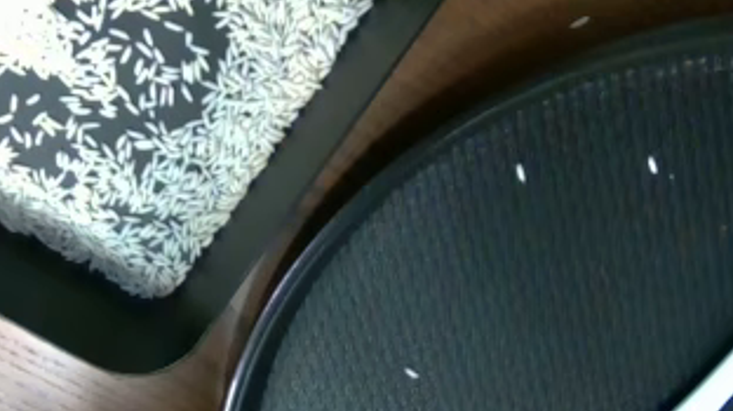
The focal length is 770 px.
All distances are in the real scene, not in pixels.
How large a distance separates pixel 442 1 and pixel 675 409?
191mm

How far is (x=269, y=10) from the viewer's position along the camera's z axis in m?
0.244

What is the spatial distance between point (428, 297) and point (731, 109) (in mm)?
118

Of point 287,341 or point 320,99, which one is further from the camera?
point 287,341

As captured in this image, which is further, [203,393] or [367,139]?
[203,393]

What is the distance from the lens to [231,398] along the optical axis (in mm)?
279

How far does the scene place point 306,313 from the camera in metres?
0.282

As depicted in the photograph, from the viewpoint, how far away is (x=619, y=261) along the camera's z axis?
0.290 m

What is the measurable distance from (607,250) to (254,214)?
127 millimetres

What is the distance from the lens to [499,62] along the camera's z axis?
0.863 feet

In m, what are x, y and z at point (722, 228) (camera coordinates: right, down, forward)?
(0.124, 0.009, 0.291)

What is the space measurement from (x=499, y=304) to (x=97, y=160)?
0.506ft

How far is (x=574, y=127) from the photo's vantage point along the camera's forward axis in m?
0.270

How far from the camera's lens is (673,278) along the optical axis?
0.969ft

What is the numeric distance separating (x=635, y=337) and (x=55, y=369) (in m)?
0.223

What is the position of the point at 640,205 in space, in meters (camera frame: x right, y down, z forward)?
(0.094, 0.000, 0.283)

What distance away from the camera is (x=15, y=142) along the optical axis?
0.814ft

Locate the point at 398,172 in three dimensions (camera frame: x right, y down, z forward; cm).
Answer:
(0.9, -1.1, 26.0)

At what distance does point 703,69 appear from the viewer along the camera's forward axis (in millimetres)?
268

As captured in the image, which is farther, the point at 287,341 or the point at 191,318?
the point at 287,341

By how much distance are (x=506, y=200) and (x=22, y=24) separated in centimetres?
17.3
